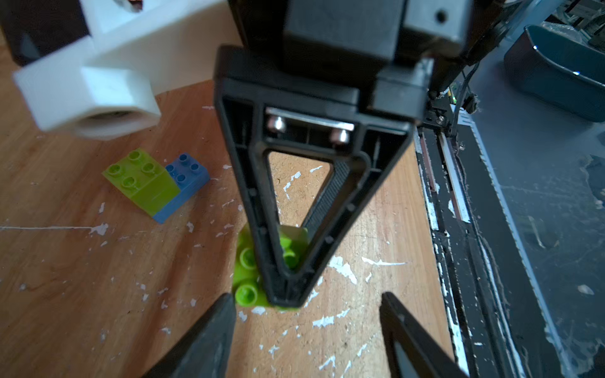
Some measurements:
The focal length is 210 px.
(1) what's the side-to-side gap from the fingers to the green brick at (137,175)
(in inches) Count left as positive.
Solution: +5.3
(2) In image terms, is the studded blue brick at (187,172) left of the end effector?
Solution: yes
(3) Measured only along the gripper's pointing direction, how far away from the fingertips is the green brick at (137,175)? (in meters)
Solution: 0.090
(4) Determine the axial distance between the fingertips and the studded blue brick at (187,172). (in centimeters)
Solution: 13.5
